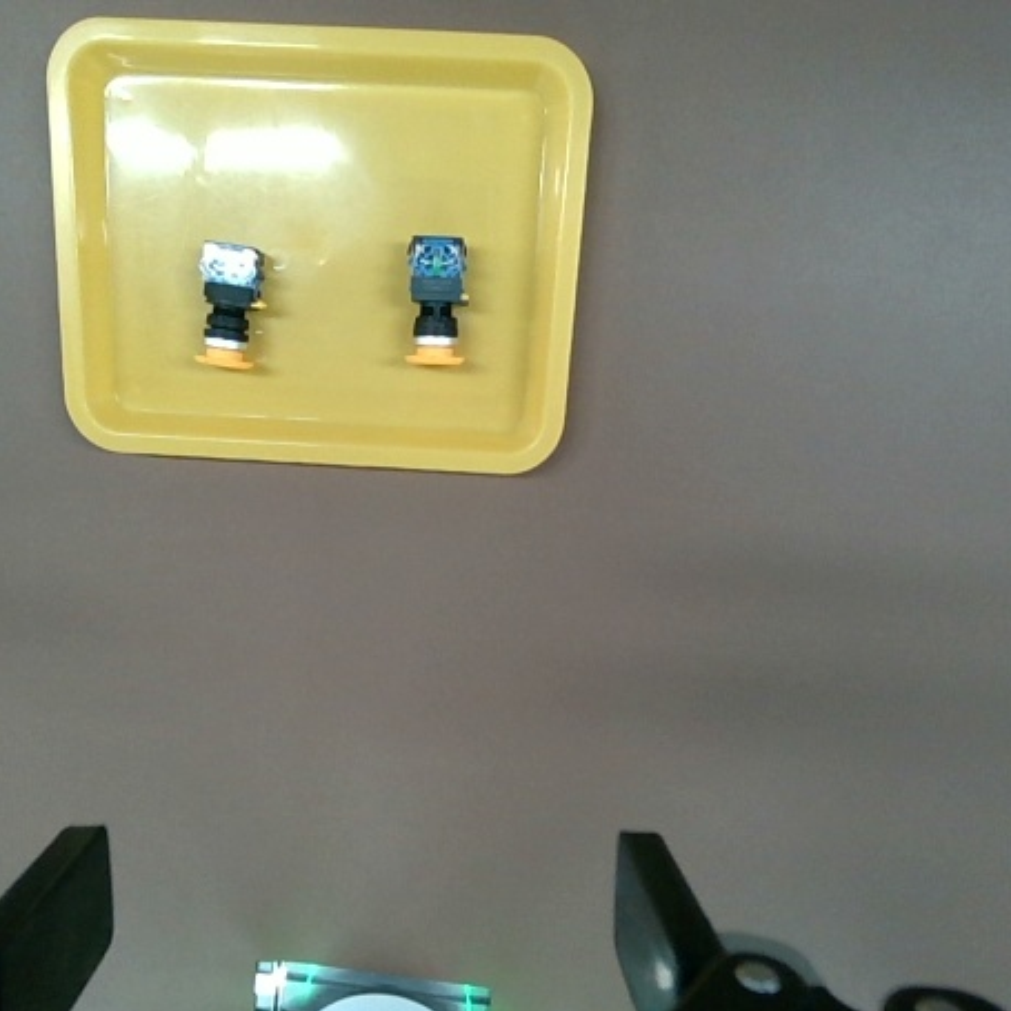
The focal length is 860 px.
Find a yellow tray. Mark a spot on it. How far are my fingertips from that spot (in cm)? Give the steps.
Where the fingertips would meet: at (373, 849), depth ~ 16.4 cm
Yellow tray: at (318, 145), depth ~ 55.7 cm
Ahead = object depth - fingertip depth = 55.7 - 16.4 = 39.3 cm
Right of the fingertips ~ -6.2 cm
Down from the fingertips ~ -31.4 cm
Total distance = sqrt(ahead**2 + right**2 + down**2) = sqrt(39.3**2 + (-6.2)**2 + (-31.4)**2) = 50.7 cm
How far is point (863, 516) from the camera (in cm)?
60.0
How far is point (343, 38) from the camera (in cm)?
52.3
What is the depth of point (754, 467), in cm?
59.5
